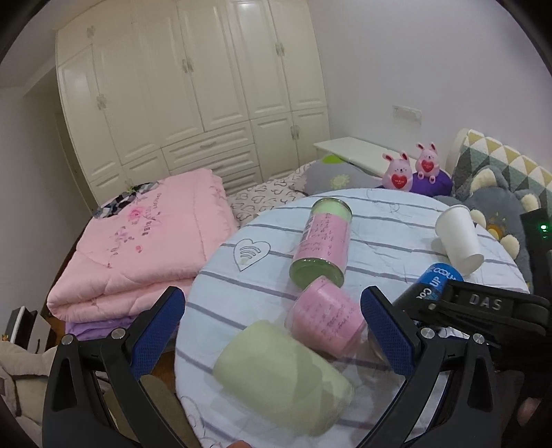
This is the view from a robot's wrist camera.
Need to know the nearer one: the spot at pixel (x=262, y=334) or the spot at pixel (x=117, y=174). the spot at pixel (x=262, y=334)
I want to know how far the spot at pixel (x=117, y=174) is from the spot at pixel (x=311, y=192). about 5.3 ft
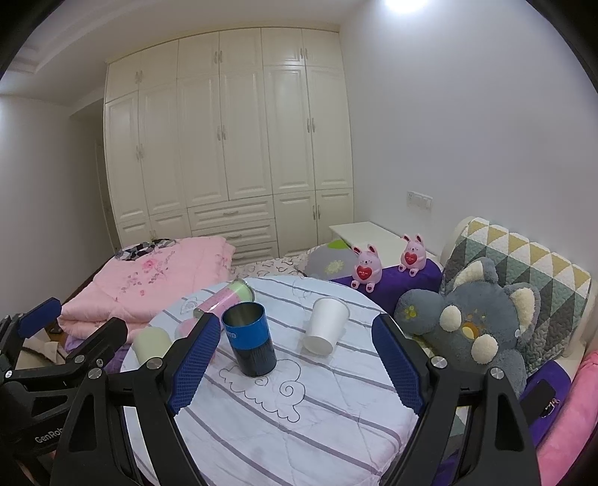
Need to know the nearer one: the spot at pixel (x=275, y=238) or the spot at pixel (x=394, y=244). the spot at pixel (x=394, y=244)
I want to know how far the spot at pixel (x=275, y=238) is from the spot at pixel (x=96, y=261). about 8.9 ft
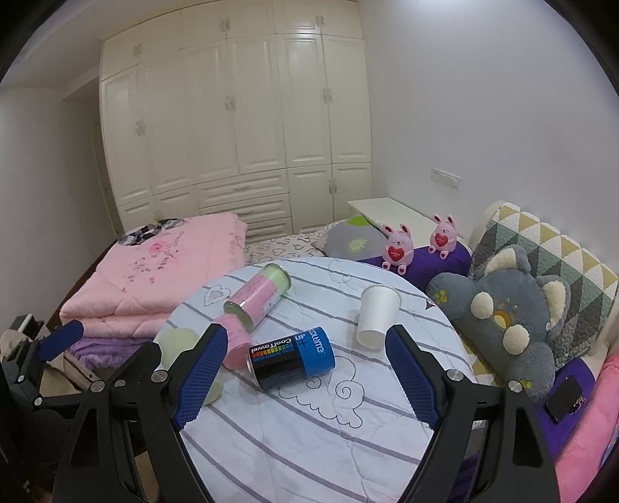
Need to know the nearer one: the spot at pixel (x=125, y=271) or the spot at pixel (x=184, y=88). the spot at pixel (x=125, y=271)
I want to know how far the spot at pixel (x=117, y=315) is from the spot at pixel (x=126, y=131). about 5.4 ft
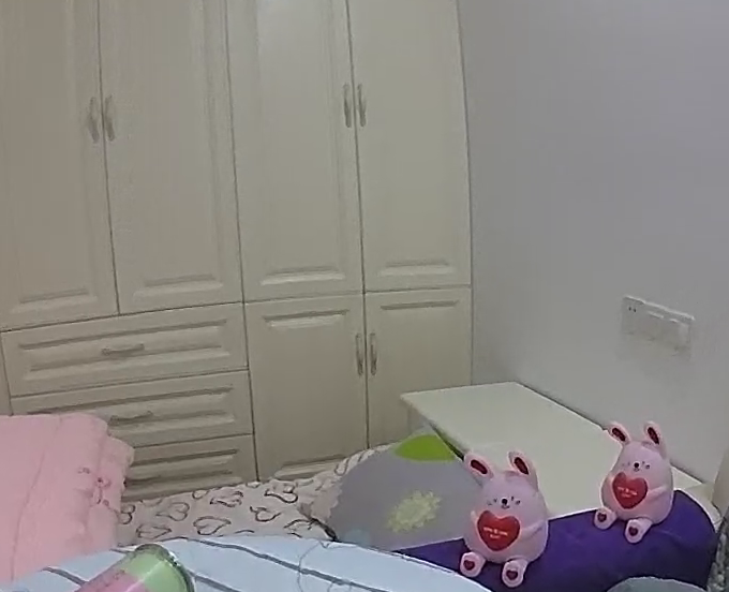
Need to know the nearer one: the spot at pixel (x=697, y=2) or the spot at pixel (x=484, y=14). the spot at pixel (x=697, y=2)
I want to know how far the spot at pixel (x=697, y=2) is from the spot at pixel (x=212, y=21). about 4.7 ft
